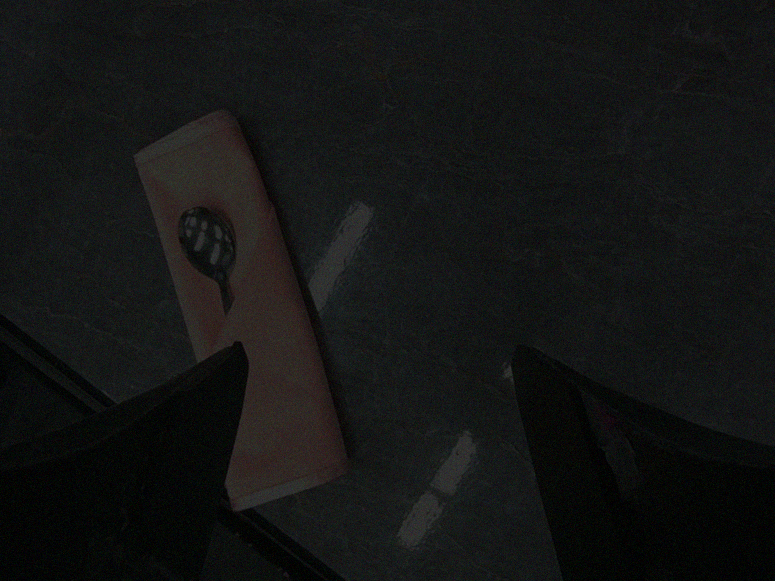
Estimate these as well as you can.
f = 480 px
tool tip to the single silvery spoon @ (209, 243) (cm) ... 20
